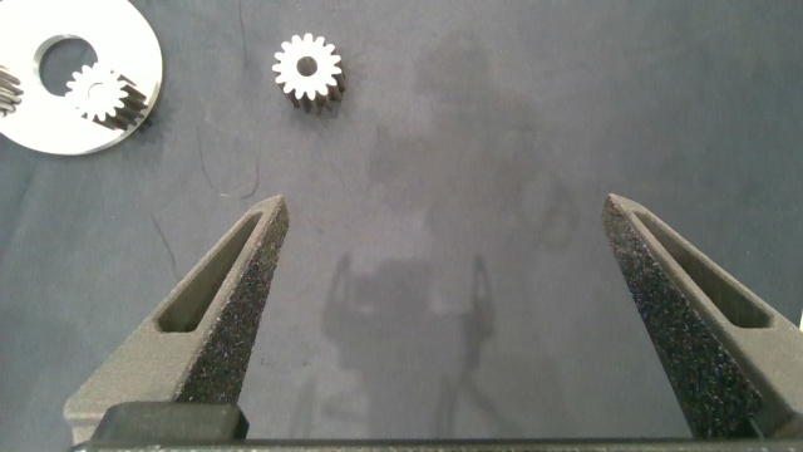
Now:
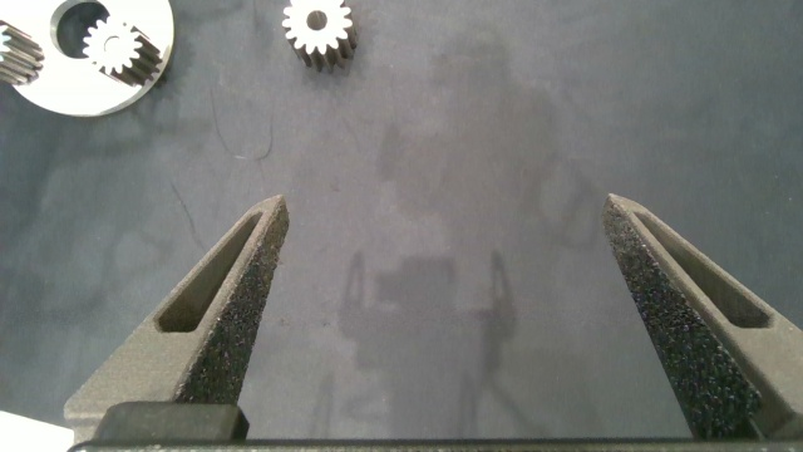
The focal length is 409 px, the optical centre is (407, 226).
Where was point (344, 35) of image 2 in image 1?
[333, 81]
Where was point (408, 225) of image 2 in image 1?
[390, 267]
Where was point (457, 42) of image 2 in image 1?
[443, 90]
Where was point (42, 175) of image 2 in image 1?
[16, 205]
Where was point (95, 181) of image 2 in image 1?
[74, 213]
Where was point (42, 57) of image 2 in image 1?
[20, 91]
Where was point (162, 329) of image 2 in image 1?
on the gripper
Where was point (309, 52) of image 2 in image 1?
[298, 96]
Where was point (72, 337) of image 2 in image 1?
[41, 373]
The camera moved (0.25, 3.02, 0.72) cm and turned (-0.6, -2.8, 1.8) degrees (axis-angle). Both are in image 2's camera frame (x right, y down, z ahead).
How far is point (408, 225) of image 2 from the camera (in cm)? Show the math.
Match in image 1: (390, 267)
Lens distortion: small
With the camera's turn undone = (390, 267) rotated by (0.6, 2.8, -1.8) degrees = (411, 263)
Disparity in y = 263 - 225 = 38 px
Pixels from centre = 263 - 226 = 37 px
Depth = (focal length * move down - pixels from centre * move ahead) / disparity = (409 * 3.02 - 37 * 0.72) / 38 = (1235.18 - 26.64) / 38 = 1208.54 / 38 = 31.8 cm
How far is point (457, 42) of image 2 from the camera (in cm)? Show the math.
Match in image 1: (443, 90)
Lens distortion: small
With the camera's turn undone = (443, 90) rotated by (0.6, 2.8, -1.8) degrees = (459, 83)
Disparity in y = 83 - 42 = 41 px
Pixels from centre = 83 - 226 = -143 px
Depth = (focal length * move down - pixels from centre * move ahead) / disparity = (409 * 3.02 - (-143) * 0.72) / 41 = (1235.18 - (-102.96)) / 41 = 1338.14 / 41 = 32.6 cm
